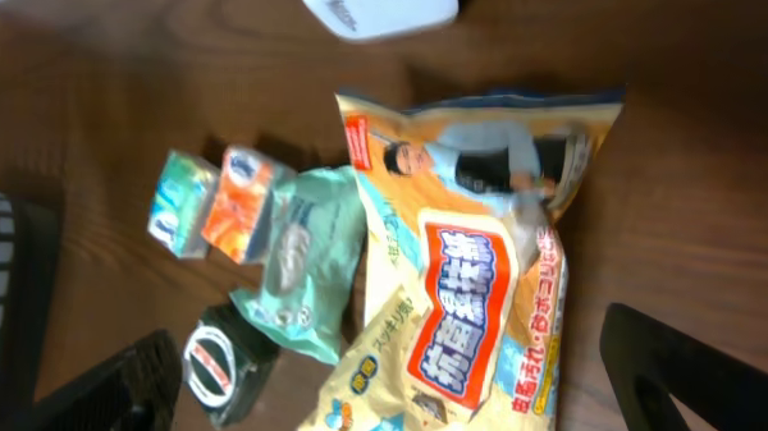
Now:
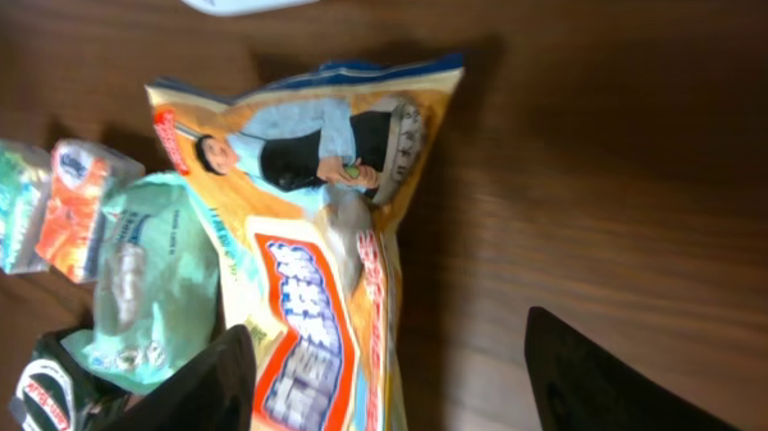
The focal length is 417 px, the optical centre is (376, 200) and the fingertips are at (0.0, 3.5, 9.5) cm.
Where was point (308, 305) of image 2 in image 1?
[464, 282]
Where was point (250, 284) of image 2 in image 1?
[408, 263]
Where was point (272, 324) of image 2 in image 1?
[422, 298]
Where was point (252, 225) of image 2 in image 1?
[426, 216]
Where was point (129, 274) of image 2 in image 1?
[293, 250]
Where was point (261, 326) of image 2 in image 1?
[410, 301]
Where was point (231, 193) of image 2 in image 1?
[410, 190]
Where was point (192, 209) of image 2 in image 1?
[356, 201]
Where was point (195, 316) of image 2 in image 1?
[336, 293]
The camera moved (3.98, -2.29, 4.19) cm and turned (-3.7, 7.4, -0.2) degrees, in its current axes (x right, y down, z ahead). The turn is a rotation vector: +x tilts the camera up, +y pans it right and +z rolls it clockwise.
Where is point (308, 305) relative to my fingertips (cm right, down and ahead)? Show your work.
Match in image 1: (464, 282)
Lens distortion: small
Corrected for the turn = (464, 282) rotated by (3.7, -7.4, 0.2) degrees = (408, 253)
Disparity in x = 408 - 308 = 100 px
Pixels from centre = 408 - 376 = 32 px
Depth = (focal length * move right - pixels from centre * move ahead) / disparity = (417 * 3.98 - 32 * 4.19) / 100 = (1659.66 - 134.08) / 100 = 1525.58 / 100 = 15.3 cm
Right of the camera = (x - centre x) * depth / focal length = (308 - 376) * 15.3 / 417 = -2.5 cm
Down from the camera = (y - centre y) * depth / focal length = (305 - 200) * 15.3 / 417 = 3.9 cm
From the fingertips = (right, down, depth) - fingertips = (-2.5, 3.9, 15.3) - (0.0, 3.5, 9.5) = (-2.5, 0.4, 5.8) cm
Between the fingers? no
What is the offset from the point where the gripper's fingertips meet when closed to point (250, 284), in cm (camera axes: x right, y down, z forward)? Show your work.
Match in image 1: (408, 263)
Lens distortion: small
Corrected for the turn = (408, 263) rotated by (3.7, -7.4, 0.2) degrees = (354, 236)
Disparity in x = 354 - 250 = 104 px
Pixels from centre = 354 - 376 = -22 px
Depth = (focal length * move right - pixels from centre * move ahead) / disparity = (417 * 3.98 - (-22) * 4.19) / 104 = (1659.66 - (-92.18)) / 104 = 1751.84 / 104 = 16.8 cm
Right of the camera = (x - centre x) * depth / focal length = (250 - 376) * 16.8 / 417 = -5.1 cm
Down from the camera = (y - centre y) * depth / focal length = (284 - 200) * 16.8 / 417 = 3.4 cm
From the fingertips = (right, down, depth) - fingertips = (-5.1, 3.4, 16.8) - (0.0, 3.5, 9.5) = (-5.1, -0.1, 7.3) cm
Between the fingers? no
